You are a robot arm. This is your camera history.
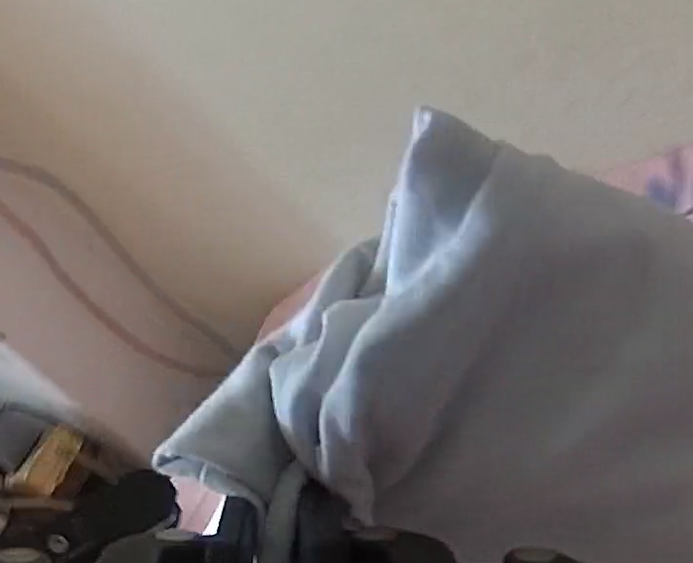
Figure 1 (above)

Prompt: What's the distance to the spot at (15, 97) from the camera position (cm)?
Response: 66.4 centimetres

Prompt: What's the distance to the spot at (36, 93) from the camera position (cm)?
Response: 65.2 centimetres

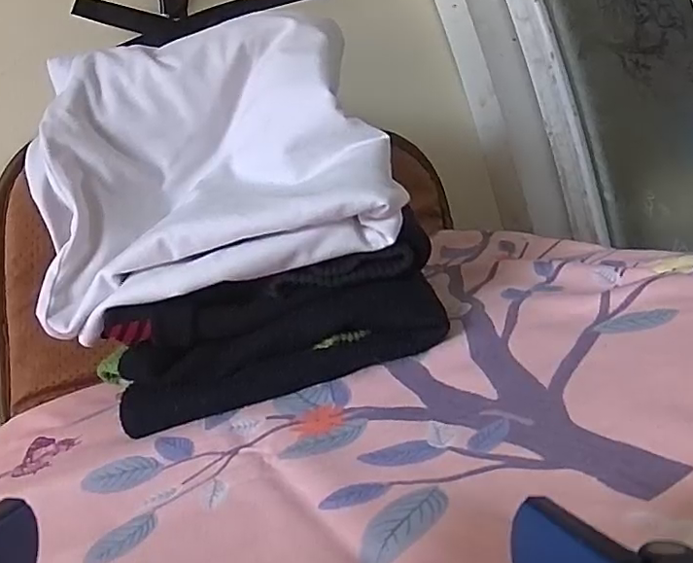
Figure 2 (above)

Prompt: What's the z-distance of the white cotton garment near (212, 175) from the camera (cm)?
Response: 44.8 centimetres

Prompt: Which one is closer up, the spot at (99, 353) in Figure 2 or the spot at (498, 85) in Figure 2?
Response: the spot at (99, 353) in Figure 2

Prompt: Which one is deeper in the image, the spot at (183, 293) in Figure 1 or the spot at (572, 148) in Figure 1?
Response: the spot at (183, 293) in Figure 1

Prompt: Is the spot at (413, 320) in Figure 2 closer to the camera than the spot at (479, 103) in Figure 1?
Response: yes

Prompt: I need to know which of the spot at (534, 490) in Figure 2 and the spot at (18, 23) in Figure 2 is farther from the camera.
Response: the spot at (18, 23) in Figure 2

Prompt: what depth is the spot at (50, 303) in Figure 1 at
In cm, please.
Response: 73.2 centimetres

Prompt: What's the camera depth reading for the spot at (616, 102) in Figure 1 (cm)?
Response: 46.9 centimetres

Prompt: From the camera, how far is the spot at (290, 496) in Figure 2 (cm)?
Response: 29.4 centimetres

